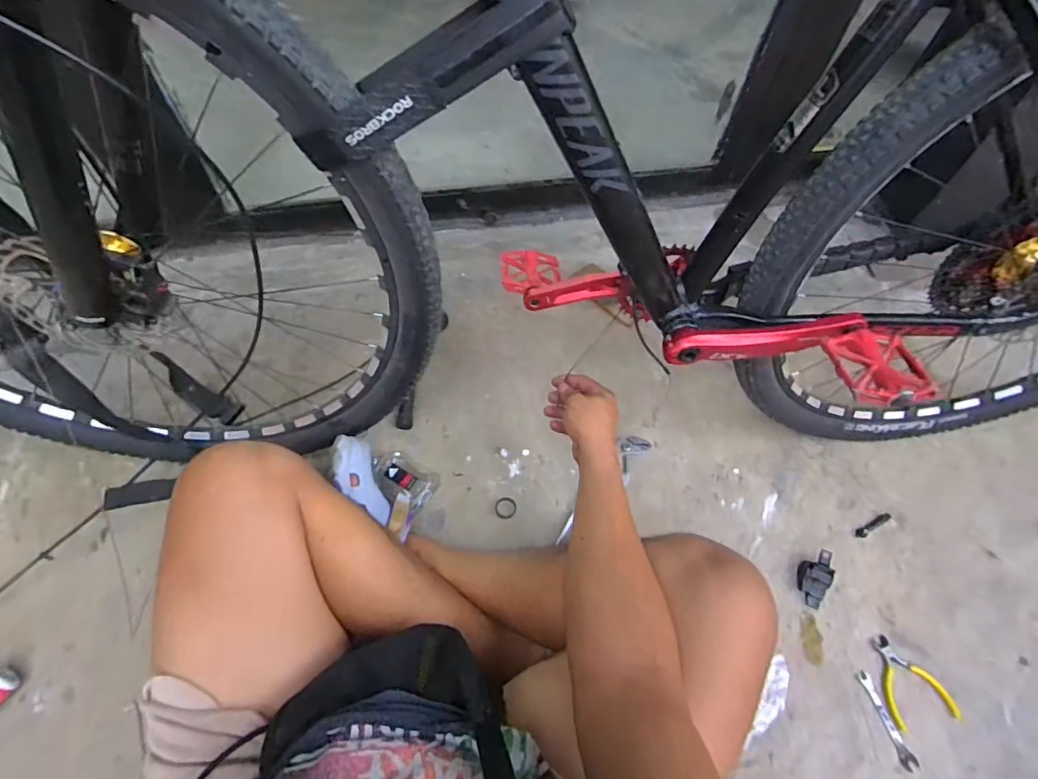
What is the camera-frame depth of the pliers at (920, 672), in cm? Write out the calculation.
Edges: (882, 634), (905, 732)
True size across the view ≈ 14.4 cm
Size in the image = √((905 - 882)² + (732 - 634)²) = 101 px
Focal length ≈ 510 px
Distance = focal length × true size / size in the image = 510 × 14.4 / 101 = 72.7 cm
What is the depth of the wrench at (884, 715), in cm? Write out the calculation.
Edges: (858, 671), (914, 771)
True size across the view ≈ 15.7 cm
Size in the image = √((914 - 858)² + (771 - 671)²) = 115 px
Distance = focal length × true size / size in the image = 510 × 15.7 / 115 = 69.6 cm
